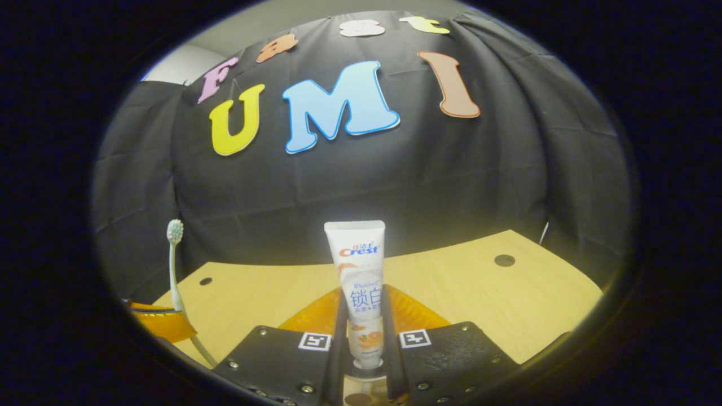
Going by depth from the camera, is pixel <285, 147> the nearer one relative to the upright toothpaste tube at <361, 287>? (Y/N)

N.

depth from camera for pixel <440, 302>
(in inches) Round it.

The camera is 10 inches from pixel <440, 302>.

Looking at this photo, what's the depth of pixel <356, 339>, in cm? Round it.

Roughly 12 centimetres from the viewpoint.

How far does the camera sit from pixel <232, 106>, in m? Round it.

Estimated at 0.46 metres.

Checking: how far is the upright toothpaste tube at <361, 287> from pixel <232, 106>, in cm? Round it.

The distance is about 81 centimetres.

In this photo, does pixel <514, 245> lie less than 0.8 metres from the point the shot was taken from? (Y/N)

Y.

